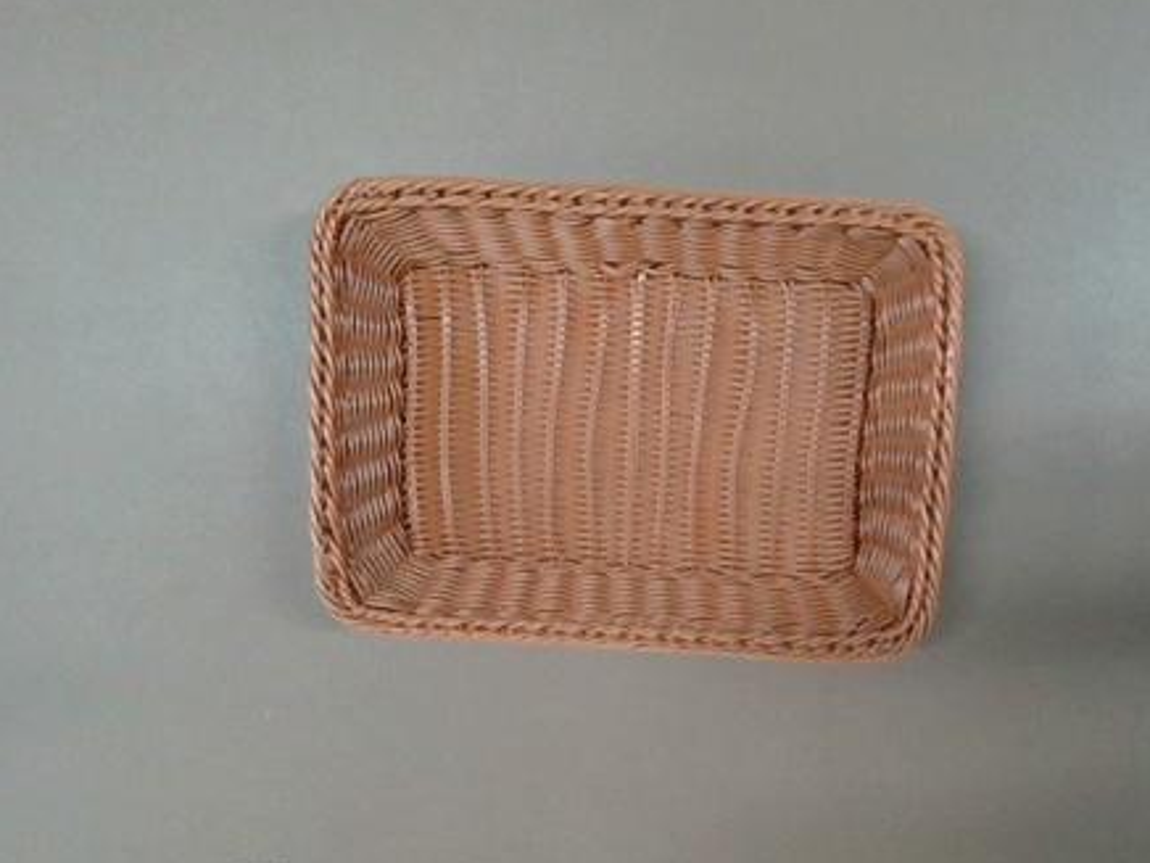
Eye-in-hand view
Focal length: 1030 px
How wide is the basket from the gripper's point of view?
A. 52.8 cm B. 113.6 cm C. 24.5 cm D. 11.4 cm

C

How long is the basket physically?
A. 34.6 cm B. 64.7 cm

A

Estimate how far from the lens the basket is.
A. 60.7 cm B. 108.0 cm C. 19.2 cm D. 34.1 cm

A

